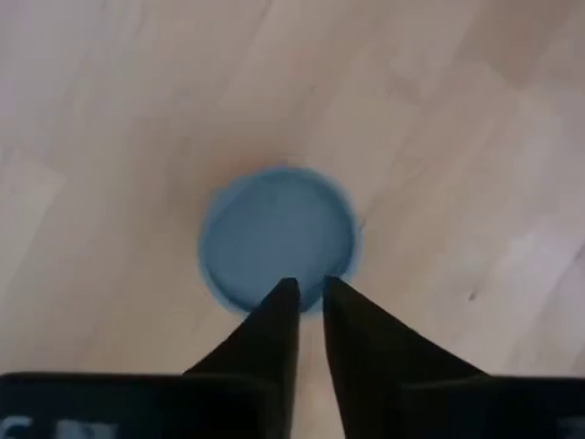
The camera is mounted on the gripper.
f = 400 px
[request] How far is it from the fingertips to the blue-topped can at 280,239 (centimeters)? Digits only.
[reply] 4.9
